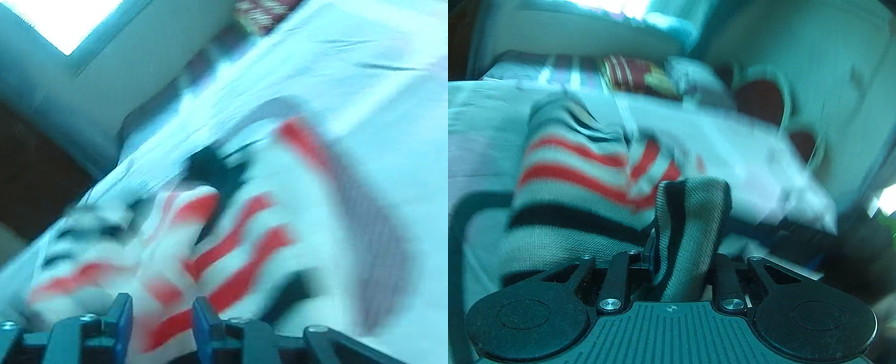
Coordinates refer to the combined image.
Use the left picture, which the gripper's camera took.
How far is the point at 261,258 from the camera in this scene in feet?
0.682

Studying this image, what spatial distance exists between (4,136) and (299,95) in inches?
82.39

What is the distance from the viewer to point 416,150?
194 millimetres

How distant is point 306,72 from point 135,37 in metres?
1.637

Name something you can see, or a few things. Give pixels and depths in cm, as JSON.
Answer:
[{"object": "pale bed sheet", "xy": [439, 132], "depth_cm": 18.8}]

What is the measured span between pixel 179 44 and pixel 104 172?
803mm

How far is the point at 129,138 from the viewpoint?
165.5cm

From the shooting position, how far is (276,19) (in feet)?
3.585

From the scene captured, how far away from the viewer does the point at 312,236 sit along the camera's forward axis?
0.649 ft

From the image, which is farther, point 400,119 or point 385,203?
point 400,119

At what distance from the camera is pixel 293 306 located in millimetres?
170

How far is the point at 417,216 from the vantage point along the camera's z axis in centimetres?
17.0

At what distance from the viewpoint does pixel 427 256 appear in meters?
0.153

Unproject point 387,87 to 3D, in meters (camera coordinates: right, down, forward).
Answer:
(0.122, -0.071, 0.242)

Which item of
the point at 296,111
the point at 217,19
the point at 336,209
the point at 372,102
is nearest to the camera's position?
the point at 336,209

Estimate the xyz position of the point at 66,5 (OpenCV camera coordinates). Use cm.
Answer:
(-81.2, -99.5, 168.2)

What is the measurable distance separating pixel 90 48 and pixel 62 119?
40.5 cm

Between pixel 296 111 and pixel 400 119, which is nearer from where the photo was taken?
pixel 400 119
